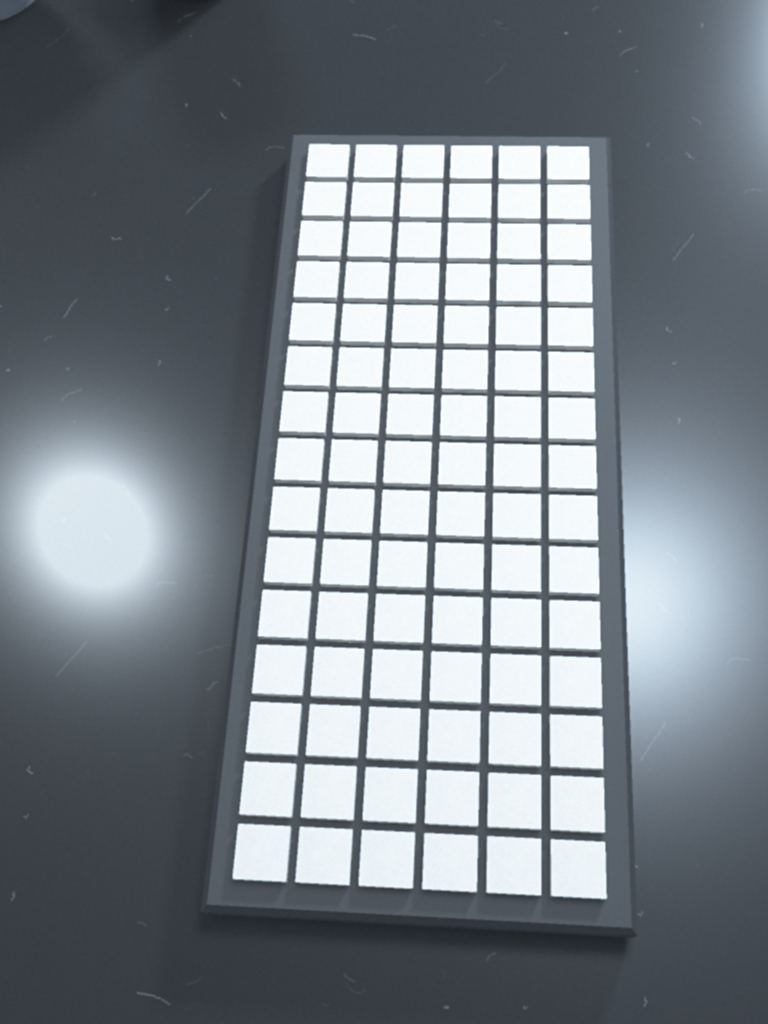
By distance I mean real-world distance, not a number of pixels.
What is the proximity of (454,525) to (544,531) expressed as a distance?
1.21 inches

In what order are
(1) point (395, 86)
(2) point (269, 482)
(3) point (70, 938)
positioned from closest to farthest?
(3) point (70, 938)
(2) point (269, 482)
(1) point (395, 86)

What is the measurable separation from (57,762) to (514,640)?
0.16 meters

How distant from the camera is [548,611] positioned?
367 millimetres

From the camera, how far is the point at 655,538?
39.1 cm

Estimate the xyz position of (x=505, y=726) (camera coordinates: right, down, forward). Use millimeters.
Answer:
(38, 67, 350)

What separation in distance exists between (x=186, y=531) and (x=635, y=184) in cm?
22.9

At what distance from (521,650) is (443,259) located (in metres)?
0.16

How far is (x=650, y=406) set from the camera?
0.41 m

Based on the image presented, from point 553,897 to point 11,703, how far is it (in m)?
0.19

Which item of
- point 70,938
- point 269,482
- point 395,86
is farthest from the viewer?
point 395,86

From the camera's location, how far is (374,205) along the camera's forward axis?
0.43 metres

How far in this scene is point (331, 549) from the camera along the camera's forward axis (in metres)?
0.38

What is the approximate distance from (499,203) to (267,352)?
0.11m

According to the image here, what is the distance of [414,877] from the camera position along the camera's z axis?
33.6 centimetres

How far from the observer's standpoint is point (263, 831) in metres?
0.34

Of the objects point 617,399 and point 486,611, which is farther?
point 617,399

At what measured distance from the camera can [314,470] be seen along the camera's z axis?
0.39 metres

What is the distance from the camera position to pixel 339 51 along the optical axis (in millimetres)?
491

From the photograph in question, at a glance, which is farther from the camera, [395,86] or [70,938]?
[395,86]

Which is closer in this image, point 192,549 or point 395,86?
point 192,549

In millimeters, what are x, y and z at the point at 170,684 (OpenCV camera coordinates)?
(-72, 58, 378)

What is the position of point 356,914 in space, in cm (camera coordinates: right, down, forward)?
(-0.8, 12.0, 33.3)
